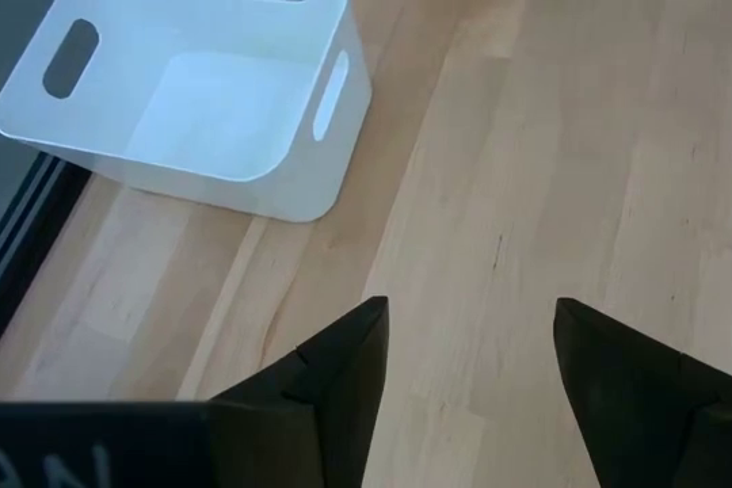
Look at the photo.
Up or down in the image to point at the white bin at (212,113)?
up

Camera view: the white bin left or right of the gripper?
left

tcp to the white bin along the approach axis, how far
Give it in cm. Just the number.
25.1

